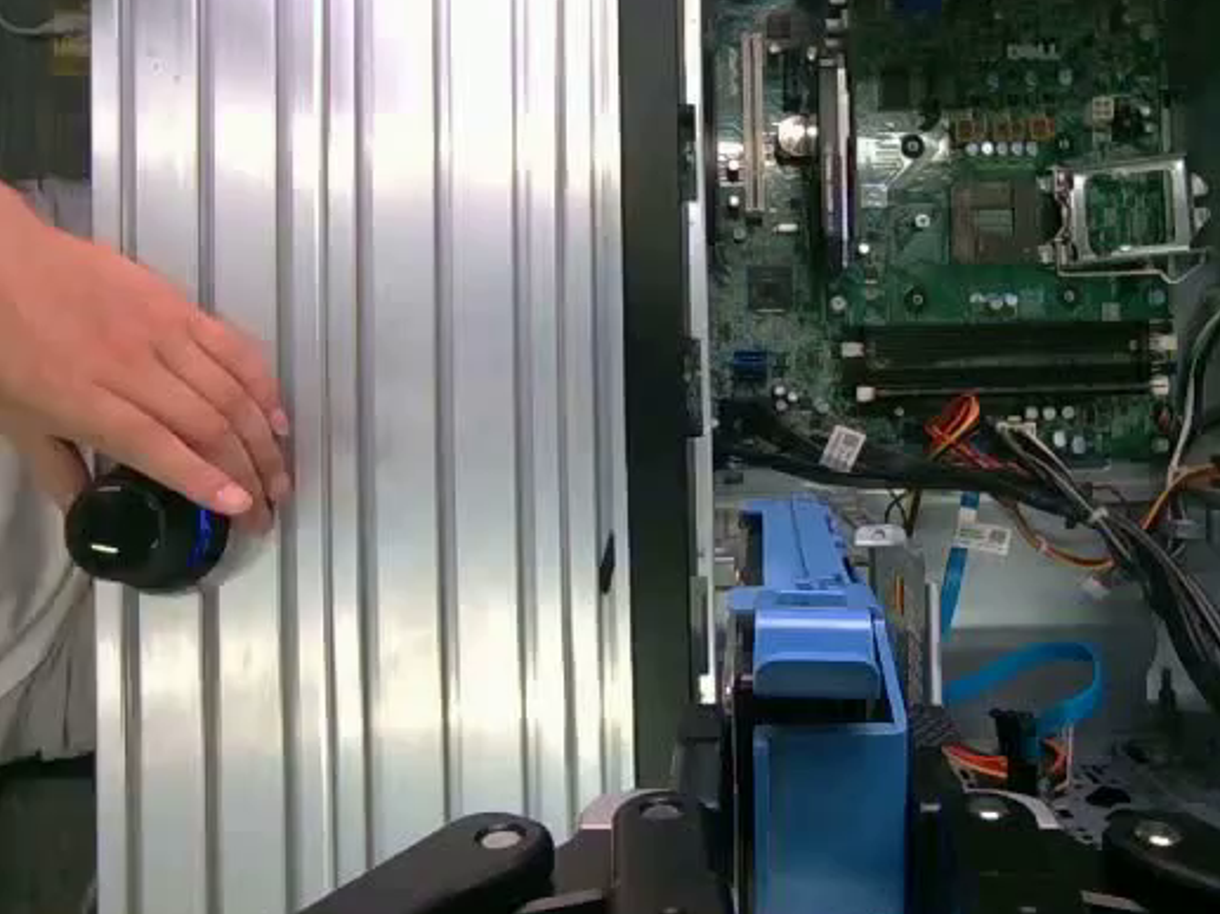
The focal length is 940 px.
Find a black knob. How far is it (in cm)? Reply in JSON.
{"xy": [147, 532], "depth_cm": 41.3}
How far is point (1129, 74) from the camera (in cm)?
45.8
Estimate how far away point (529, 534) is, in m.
0.467
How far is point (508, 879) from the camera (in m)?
0.100
